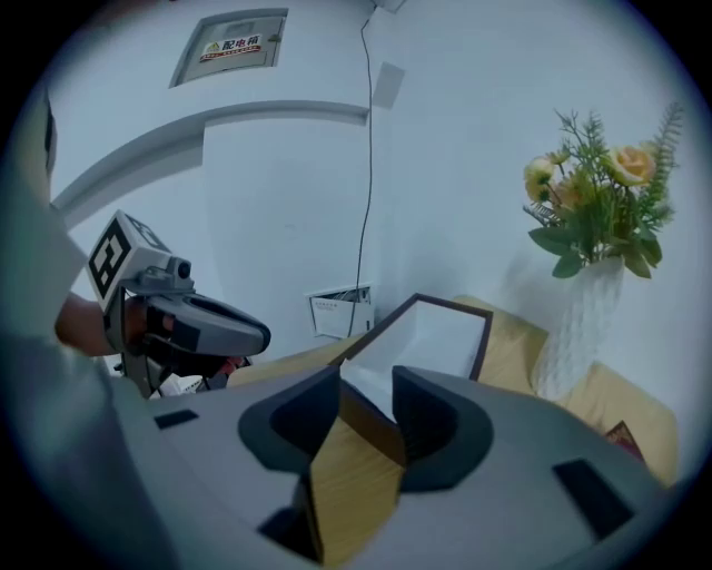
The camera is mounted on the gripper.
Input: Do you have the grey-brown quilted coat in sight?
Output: No
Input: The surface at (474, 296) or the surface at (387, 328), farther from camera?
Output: The surface at (474, 296)
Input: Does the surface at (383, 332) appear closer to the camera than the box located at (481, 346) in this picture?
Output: No
